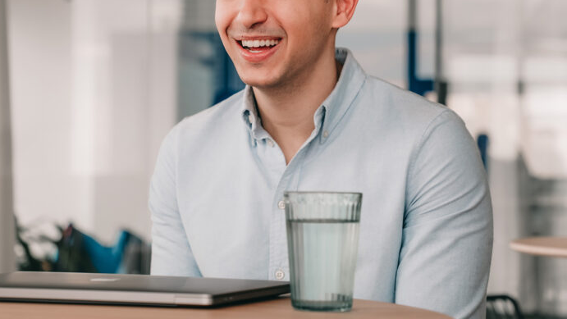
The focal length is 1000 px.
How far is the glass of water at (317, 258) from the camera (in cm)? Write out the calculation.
Edges: (323, 191), (320, 311)
Actual size ~ 13.4 cm
Apparent size = sqrt((323 - 320)**2 + (311 - 191)**2) = 120 px
Distance = focal length * actual size / apparent size = 1000 * 13.4 / 120 = 111.7 cm
